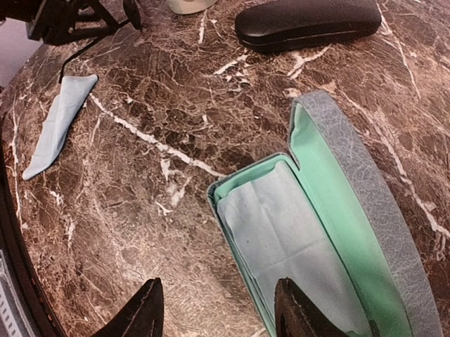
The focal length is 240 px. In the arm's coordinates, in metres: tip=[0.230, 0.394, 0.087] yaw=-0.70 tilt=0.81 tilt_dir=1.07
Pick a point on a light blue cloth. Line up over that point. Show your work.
Light blue cloth: at (75, 88)
Going straight down, the gripper lands at: (238, 276)
Offset right in the image: about -0.197 m
Offset up in the image: about 0.198 m
Image right, in the arm's axes = (cos(yaw), sin(yaw)) = (cos(-0.70), sin(-0.70)) = (0.765, -0.644)
Image up, in the arm's axes = (-sin(yaw), cos(yaw)) = (0.644, 0.765)
Move = offset right * image right + offset up * image up = -0.197 * (0.765, -0.644) + 0.198 * (0.644, 0.765) = (-0.023, 0.278) m
New position = tip + move = (0.230, 0.394) + (-0.023, 0.278) = (0.207, 0.672) m
Length of the move = sqrt((-0.023)^2 + 0.278^2) = 0.279 m
Lined up before moving (within 0.02 m)? 0.279 >= 0.02, so no
